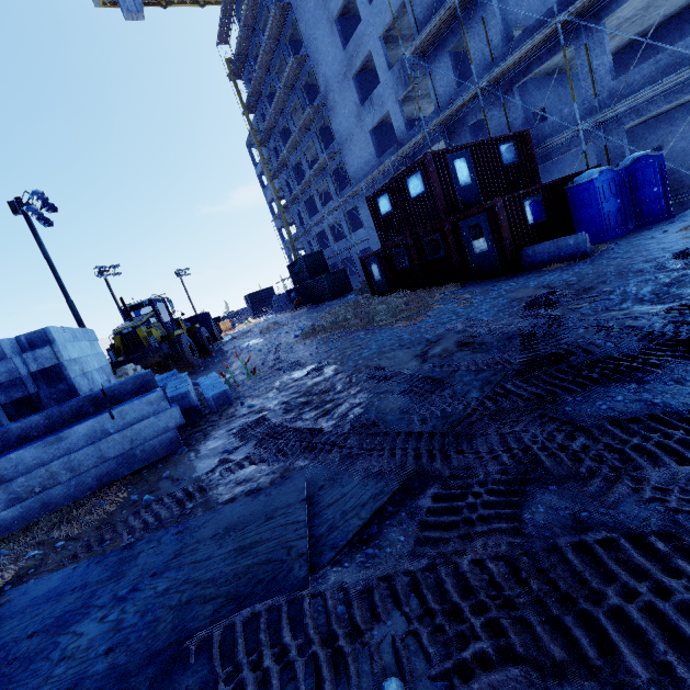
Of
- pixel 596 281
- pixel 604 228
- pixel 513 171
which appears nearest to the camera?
pixel 596 281

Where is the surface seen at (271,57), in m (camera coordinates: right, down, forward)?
(-7.32, -28.57, 34.83)

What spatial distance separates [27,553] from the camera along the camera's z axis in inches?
170

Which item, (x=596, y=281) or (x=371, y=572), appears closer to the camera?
(x=371, y=572)

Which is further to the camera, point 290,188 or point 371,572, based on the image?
point 290,188

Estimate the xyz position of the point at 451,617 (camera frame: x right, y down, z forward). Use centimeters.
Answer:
(61, 155, 200)

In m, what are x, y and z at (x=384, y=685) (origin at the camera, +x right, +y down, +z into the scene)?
(0.19, 1.65, 1.71)

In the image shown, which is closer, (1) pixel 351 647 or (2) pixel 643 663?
(2) pixel 643 663

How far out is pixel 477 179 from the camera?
47.6 ft

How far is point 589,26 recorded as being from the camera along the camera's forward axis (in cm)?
1412

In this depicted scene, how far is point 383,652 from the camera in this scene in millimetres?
1924

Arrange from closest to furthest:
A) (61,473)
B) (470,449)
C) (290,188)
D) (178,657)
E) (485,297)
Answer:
1. (178,657)
2. (470,449)
3. (61,473)
4. (485,297)
5. (290,188)

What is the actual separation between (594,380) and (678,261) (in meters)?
5.30

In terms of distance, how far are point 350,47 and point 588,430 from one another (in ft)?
105

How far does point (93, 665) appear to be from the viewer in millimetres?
2457

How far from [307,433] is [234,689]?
10.4 feet

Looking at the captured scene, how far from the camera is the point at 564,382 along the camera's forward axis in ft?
13.8

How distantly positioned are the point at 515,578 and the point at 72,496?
675 centimetres

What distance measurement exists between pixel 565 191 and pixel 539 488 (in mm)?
14016

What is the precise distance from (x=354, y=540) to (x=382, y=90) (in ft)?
96.2

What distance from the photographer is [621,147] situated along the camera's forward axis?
14757 mm

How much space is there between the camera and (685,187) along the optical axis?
44.6ft

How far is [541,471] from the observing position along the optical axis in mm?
3047
